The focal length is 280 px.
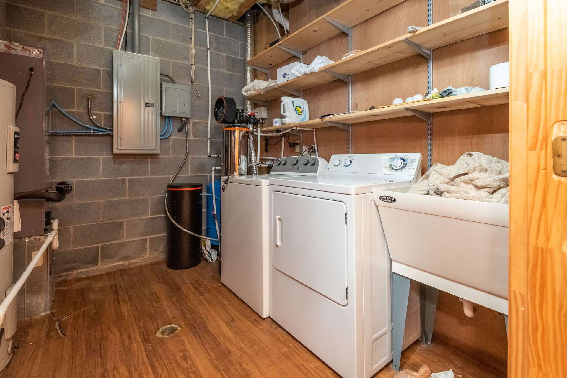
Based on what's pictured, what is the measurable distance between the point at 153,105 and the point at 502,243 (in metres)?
2.67

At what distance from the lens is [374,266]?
1.33m

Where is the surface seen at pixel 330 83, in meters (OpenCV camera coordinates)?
(0.39, -0.88, 2.32)

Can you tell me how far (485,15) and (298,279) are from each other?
1541 millimetres

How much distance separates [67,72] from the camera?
2285 mm

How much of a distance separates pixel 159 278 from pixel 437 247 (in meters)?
2.22

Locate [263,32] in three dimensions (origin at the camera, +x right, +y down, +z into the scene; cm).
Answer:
(-22, -169, 302)

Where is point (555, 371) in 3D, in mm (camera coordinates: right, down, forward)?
(565, 380, 580)

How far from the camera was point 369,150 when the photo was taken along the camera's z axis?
2.02 metres

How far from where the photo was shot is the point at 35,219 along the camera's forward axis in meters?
1.72

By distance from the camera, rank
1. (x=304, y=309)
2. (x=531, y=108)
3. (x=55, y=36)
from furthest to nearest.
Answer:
(x=55, y=36) → (x=304, y=309) → (x=531, y=108)

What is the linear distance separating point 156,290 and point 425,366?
1911mm

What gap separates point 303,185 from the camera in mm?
1484

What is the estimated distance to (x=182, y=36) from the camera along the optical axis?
2.79 meters

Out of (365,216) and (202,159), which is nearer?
(365,216)

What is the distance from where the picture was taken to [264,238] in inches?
70.2

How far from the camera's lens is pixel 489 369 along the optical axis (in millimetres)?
1380

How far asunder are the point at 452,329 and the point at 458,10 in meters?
1.75

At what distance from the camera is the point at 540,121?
581 millimetres

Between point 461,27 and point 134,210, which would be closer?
point 461,27

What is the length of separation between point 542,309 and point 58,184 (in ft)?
6.82

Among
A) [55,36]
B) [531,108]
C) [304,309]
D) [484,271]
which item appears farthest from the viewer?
[55,36]
